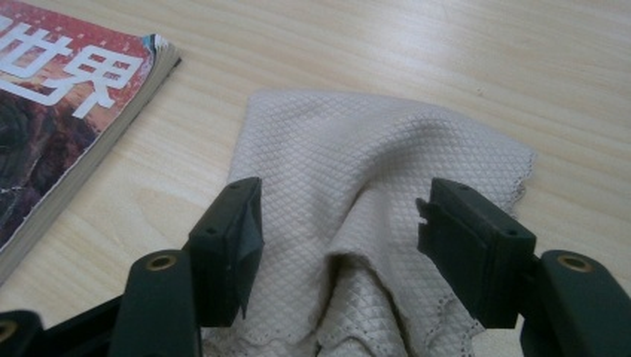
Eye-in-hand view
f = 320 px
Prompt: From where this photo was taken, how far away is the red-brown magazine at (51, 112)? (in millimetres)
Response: 146 mm

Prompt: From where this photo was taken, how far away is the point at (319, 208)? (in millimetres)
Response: 104 mm

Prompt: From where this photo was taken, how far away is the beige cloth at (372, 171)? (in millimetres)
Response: 105 mm

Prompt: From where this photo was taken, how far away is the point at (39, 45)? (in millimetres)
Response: 167 mm

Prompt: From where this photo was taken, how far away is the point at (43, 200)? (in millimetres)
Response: 126 mm

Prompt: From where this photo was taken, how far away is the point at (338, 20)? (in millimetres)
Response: 185 mm

